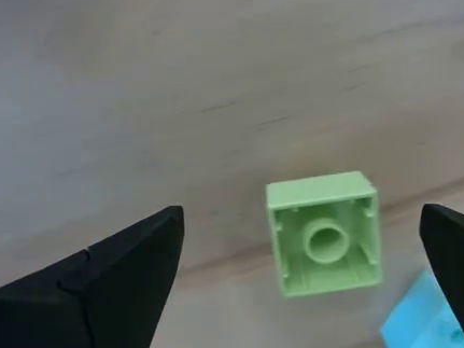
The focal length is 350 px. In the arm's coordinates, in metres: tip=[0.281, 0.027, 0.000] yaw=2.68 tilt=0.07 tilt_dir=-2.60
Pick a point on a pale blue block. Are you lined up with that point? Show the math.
Pale blue block: pixel (422, 324)
Where the gripper would land: (305, 218)
Gap right in the image ≈ 0.042 m
Gap up in the image ≈ -0.041 m
Image right, in the arm's axes = (cos(yaw), sin(yaw)) = (cos(2.68), sin(2.68)) = (-0.895, 0.445)
Image up, in the arm's axes = (-sin(yaw), cos(yaw)) = (-0.445, -0.895)
Move = gap right × image right + gap up × image up = 0.042 × (-0.895, 0.445) + (-0.041) × (-0.445, -0.895) = (-0.019, 0.055) m
New position = tip + move = (0.281, 0.027) + (-0.019, 0.055) = (0.262, 0.082) m
Length of the move = √((-0.019)² + 0.055²) = 0.058 m
Lined up (within 0.02 m)? 0.058 ≥ 0.02, so no
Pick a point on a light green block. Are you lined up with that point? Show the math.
Light green block: pixel (321, 207)
Where the gripper would land: (305, 218)
Gap right in the image ≈ 0.004 m
Gap up in the image ≈ 0.006 m
Image right, in the arm's axes = (cos(yaw), sin(yaw)) = (cos(2.68), sin(2.68)) = (-0.895, 0.445)
Image up, in the arm's axes = (-sin(yaw), cos(yaw)) = (-0.445, -0.895)
Move = gap right × image right + gap up × image up = 0.004 × (-0.895, 0.445) + 0.006 × (-0.445, -0.895) = (-0.006, -0.004) m
New position = tip + move = (0.281, 0.027) + (-0.006, -0.004) = (0.275, 0.023) m
Length of the move = √((-0.006)² + (-0.004)²) = 0.007 m
Lined up (within 0.02 m)? 0.007 < 0.02, so yes
